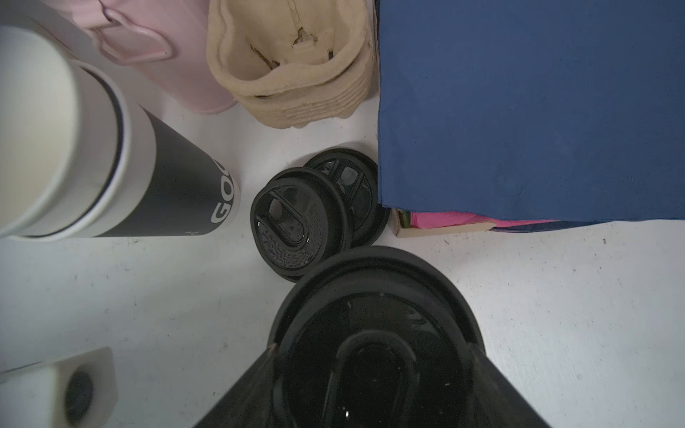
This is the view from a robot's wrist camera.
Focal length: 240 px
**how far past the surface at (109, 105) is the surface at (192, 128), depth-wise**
around 125 mm

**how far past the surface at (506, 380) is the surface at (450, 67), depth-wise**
around 83 mm

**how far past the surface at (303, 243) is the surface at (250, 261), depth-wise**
around 33 mm

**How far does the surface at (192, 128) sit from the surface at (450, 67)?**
around 236 mm

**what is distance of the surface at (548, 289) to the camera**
around 187 mm

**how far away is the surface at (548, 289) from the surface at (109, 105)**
around 287 mm

